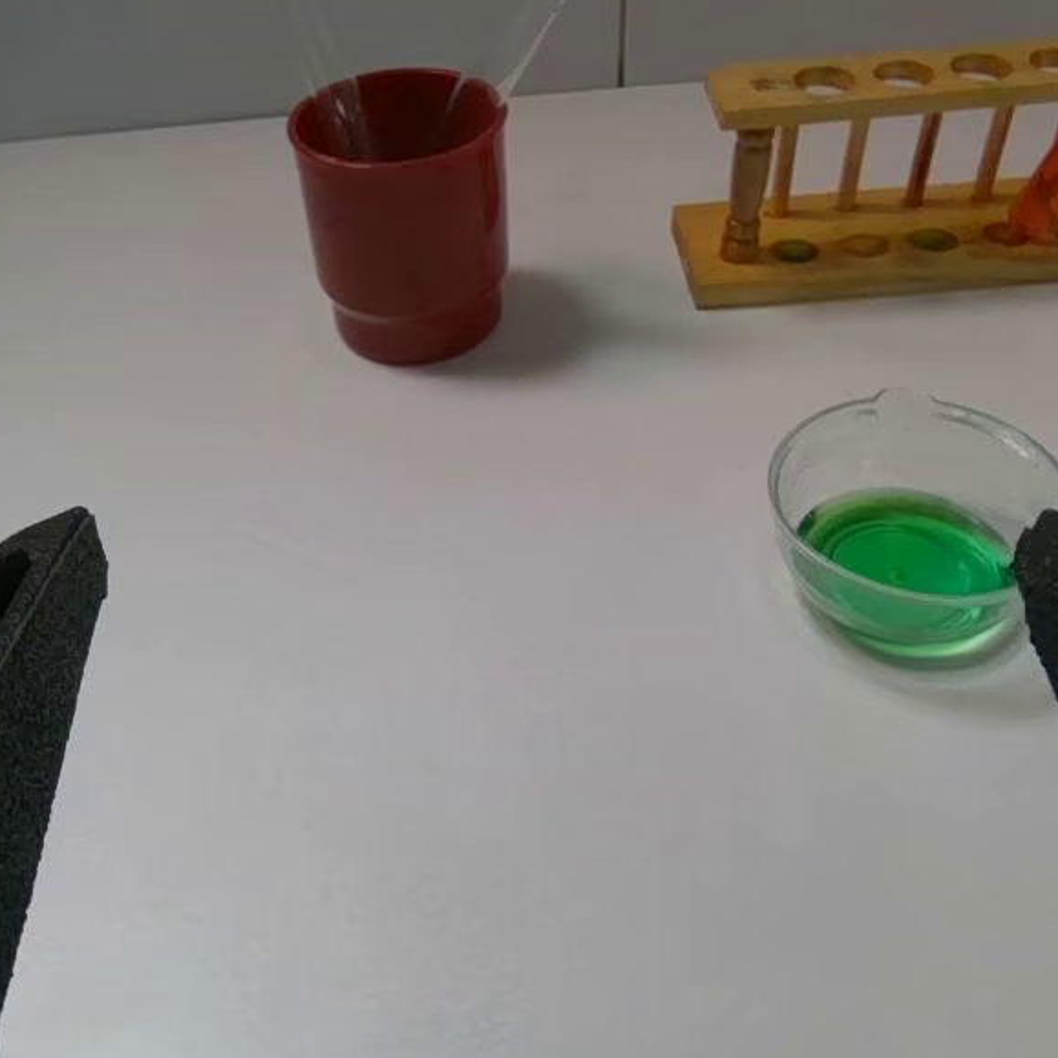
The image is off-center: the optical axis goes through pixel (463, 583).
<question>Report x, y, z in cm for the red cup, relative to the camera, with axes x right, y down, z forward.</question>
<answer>(-2.1, -13.9, 43.3)</answer>
